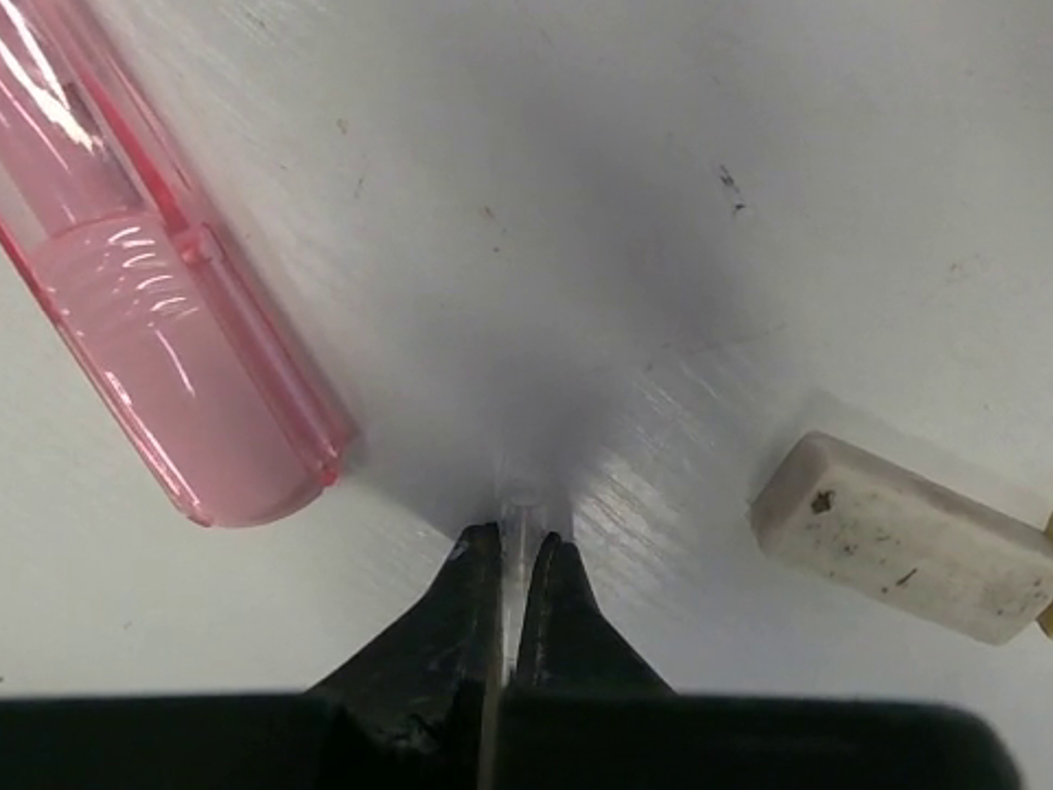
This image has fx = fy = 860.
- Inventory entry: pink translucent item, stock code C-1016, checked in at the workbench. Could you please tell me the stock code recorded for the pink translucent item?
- C-1016
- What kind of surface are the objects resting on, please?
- A scuffed, pale grey surface
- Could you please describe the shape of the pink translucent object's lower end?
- The lower end of the pink object is rounded.
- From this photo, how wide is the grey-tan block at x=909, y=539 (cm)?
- I'd say 2.2 centimetres.
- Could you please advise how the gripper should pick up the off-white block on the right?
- Gently, across its narrow sides
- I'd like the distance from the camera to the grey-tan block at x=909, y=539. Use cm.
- Close to 14.0 centimetres.
